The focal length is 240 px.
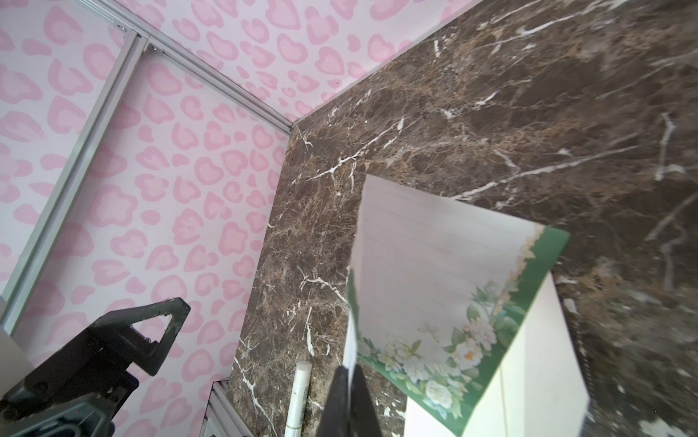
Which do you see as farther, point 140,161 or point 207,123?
point 207,123

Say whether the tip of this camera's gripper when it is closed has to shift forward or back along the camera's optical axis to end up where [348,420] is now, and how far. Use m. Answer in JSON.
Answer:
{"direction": "back", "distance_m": 0.029}

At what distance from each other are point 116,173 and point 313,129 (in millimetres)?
456

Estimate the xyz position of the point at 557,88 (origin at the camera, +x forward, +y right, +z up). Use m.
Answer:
(0.262, 0.226, 0.131)

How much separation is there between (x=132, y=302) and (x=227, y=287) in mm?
200

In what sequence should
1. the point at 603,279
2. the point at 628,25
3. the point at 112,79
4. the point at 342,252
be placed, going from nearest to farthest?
1. the point at 603,279
2. the point at 628,25
3. the point at 342,252
4. the point at 112,79

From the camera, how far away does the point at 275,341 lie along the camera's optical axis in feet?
1.64

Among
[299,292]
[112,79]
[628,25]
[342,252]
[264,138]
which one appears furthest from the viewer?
[264,138]

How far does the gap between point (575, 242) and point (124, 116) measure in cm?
82.5

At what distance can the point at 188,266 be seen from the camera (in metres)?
0.63

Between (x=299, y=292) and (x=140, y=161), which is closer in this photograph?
(x=299, y=292)

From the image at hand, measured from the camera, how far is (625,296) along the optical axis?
7.37 inches

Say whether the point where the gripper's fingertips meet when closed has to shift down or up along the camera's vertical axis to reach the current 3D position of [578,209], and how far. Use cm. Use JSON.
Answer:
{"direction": "up", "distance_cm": 5.8}

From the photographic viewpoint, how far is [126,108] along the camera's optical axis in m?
0.56

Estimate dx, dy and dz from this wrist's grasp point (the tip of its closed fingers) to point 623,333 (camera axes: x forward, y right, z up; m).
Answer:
(0.088, 0.208, -0.029)

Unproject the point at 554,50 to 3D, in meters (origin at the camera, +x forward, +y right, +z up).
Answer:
(0.275, 0.233, 0.178)

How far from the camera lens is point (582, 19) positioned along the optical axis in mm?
264

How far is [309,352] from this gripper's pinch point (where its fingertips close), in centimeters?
37.0

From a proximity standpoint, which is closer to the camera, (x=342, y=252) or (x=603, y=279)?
(x=603, y=279)

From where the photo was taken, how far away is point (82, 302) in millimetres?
500

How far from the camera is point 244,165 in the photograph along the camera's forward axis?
2.415 feet

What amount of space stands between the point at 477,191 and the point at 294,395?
0.39 metres

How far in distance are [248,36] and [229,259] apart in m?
0.53

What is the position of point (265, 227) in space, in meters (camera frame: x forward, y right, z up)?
(0.767, -0.257, -0.025)

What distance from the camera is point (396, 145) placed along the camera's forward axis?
412mm

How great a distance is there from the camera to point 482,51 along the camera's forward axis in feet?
1.12

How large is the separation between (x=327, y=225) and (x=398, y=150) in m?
0.19
